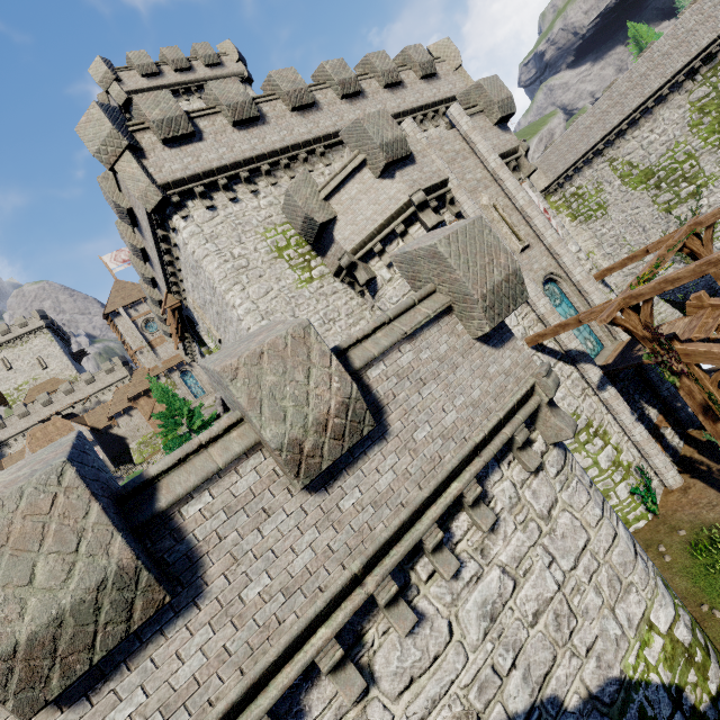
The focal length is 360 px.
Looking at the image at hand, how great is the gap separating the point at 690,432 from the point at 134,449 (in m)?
50.2

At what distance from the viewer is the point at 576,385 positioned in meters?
13.6

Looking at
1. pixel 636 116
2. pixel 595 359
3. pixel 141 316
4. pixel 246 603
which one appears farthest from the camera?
pixel 141 316

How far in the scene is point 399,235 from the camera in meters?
13.4

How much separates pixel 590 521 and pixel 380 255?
10487 millimetres

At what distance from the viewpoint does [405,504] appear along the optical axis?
5184 millimetres

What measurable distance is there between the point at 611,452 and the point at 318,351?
43.9 ft

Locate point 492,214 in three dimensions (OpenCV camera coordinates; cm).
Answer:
(533, -588, 1452)

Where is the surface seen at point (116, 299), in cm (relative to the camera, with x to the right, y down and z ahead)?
(-2892, -715, 4275)

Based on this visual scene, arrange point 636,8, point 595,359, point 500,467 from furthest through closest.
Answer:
point 636,8, point 595,359, point 500,467

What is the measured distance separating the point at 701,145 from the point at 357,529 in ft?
126

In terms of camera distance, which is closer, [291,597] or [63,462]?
[63,462]

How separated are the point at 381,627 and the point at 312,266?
12.7m

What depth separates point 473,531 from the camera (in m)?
5.98

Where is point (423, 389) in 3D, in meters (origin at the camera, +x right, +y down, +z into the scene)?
(1.03, 0.48, 5.84)

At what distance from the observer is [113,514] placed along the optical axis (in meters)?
3.66

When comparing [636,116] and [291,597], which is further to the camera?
[636,116]

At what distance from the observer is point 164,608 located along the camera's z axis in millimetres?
3904

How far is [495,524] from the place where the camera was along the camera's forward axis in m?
6.16

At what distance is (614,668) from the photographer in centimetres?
618

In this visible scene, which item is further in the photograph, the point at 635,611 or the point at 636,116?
the point at 636,116

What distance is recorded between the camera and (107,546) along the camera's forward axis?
3.48m

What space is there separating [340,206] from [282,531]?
39.3 feet
